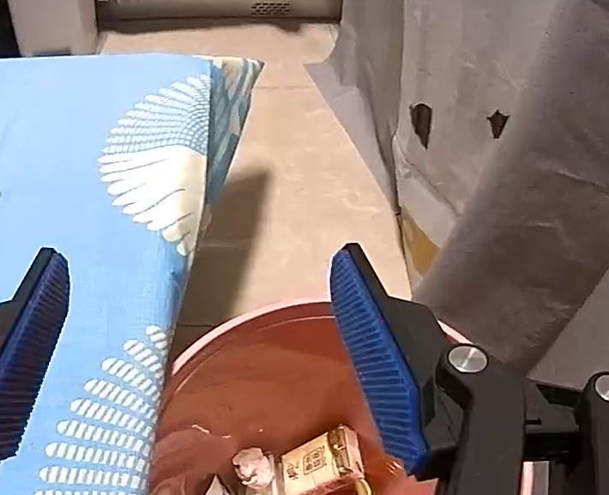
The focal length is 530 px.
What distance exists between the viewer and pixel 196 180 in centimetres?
41.5

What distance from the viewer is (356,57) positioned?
1037mm

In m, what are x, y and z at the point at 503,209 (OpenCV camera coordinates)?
(0.153, -0.022, 0.382)

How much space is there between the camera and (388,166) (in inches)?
35.31

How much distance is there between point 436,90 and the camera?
1.912 ft

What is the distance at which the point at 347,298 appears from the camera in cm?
11.7

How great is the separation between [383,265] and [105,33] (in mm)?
949

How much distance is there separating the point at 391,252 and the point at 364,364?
0.702 m

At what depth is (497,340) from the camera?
44.1 centimetres

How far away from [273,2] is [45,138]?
1.025 metres

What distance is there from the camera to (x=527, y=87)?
1.117 ft

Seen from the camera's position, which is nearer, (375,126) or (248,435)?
(248,435)

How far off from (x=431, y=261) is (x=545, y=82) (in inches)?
15.21

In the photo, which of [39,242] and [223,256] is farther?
[223,256]

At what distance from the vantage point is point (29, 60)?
51.5 centimetres

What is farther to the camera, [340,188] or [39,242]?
[340,188]

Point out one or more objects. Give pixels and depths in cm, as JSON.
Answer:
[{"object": "pink bin", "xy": [189, 382], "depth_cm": 34.6}, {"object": "small carton", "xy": [322, 463], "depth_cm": 45.1}]

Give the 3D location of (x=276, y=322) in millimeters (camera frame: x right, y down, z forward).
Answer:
(-19, 53, 374)
